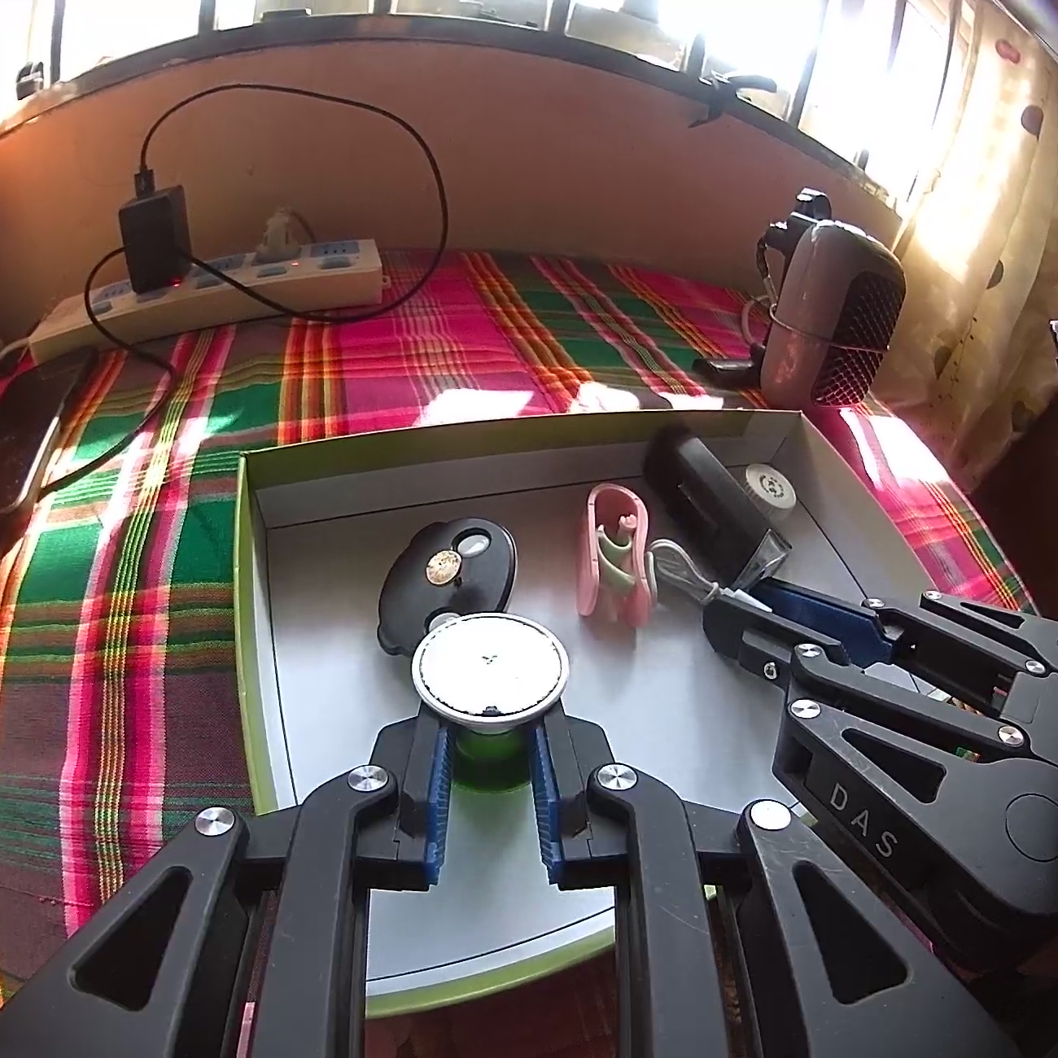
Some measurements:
**In this image, is the white lid @ x=491, y=672 narrower than 0.05 metres?**
yep

**The white lid @ x=491, y=672 or the black oval gadget @ x=447, y=582, which one's closer?**
white lid

